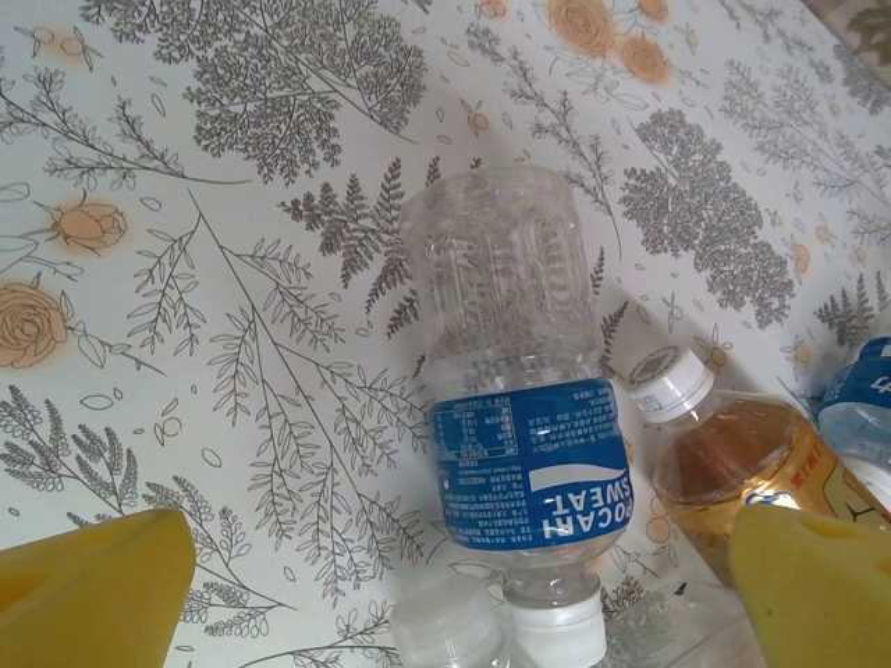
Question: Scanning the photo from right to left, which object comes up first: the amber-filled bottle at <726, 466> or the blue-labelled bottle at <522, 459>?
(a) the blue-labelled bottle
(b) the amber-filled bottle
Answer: (b)

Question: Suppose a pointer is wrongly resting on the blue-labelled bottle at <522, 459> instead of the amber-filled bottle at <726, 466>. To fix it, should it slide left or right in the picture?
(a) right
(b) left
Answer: (a)

